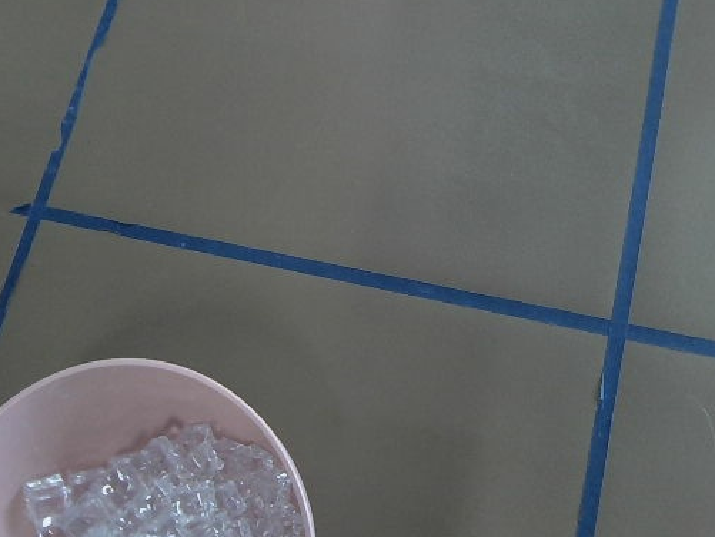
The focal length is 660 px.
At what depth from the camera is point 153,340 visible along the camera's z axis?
443 millimetres

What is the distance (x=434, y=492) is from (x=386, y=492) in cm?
2.9

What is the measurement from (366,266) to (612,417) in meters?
0.178

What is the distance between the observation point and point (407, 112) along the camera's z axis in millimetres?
452

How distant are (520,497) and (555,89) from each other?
26.5 cm

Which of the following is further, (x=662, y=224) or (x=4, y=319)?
(x=4, y=319)

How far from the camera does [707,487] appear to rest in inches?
14.67

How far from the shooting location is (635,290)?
40.3 cm

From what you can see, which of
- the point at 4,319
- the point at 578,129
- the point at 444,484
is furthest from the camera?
the point at 4,319

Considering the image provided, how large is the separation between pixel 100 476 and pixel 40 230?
0.184m

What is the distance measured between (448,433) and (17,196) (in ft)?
1.131

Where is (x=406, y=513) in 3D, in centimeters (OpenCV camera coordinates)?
(2.9, 14.7, 39.5)

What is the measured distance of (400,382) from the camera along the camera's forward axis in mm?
413

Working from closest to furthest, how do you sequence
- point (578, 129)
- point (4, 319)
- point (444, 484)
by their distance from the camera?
point (444, 484) < point (578, 129) < point (4, 319)

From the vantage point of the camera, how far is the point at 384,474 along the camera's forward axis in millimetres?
402

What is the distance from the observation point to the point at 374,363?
0.417m

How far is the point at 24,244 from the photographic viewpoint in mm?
474

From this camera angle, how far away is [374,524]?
396 mm

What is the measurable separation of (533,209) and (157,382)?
251mm

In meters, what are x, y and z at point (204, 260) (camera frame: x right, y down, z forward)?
(-0.103, -0.005, 0.451)

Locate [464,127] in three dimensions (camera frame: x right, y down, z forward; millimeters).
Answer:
(73, -95, 443)

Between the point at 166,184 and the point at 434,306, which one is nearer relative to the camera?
the point at 434,306

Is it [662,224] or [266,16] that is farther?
[266,16]
